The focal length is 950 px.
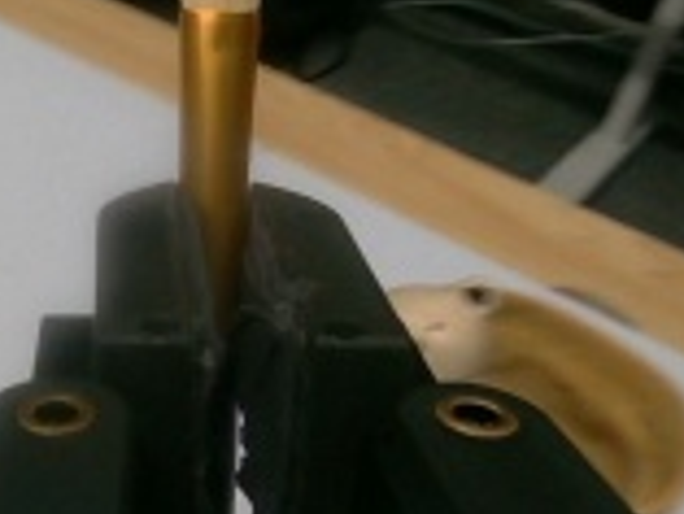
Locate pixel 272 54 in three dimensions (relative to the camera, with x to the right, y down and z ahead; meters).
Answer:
(-0.132, -0.374, 1.756)

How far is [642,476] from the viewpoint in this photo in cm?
26.7

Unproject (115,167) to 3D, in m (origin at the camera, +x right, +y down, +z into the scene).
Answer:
(-0.100, -0.040, 0.411)

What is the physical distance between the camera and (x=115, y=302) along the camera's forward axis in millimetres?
81

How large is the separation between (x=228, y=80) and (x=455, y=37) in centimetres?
199.3

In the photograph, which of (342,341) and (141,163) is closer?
(342,341)

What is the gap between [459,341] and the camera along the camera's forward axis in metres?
0.228

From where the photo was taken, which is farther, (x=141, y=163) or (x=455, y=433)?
(x=141, y=163)

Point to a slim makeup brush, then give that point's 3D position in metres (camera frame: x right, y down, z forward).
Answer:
(215,119), at (-0.012, -0.013, 0.086)

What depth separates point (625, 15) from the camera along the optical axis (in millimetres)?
2117

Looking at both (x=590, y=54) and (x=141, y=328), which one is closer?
(x=141, y=328)

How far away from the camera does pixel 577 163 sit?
67.08 inches

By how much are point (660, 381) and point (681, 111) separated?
6.074ft

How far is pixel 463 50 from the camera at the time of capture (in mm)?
2010

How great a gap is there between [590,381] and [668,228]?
1.486 meters

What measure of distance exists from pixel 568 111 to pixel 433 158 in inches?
56.91

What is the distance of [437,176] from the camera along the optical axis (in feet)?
1.634

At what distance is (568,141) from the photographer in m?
1.811
